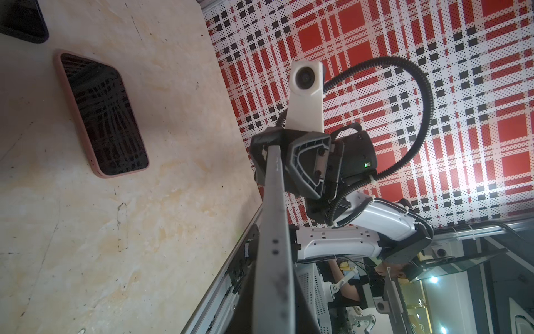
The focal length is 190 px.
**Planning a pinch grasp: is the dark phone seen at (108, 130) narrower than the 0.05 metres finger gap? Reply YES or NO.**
NO

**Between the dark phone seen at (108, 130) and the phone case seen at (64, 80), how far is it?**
6.3 centimetres

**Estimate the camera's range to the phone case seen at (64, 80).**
22.0 centimetres

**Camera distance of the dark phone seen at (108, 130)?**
25.1 centimetres

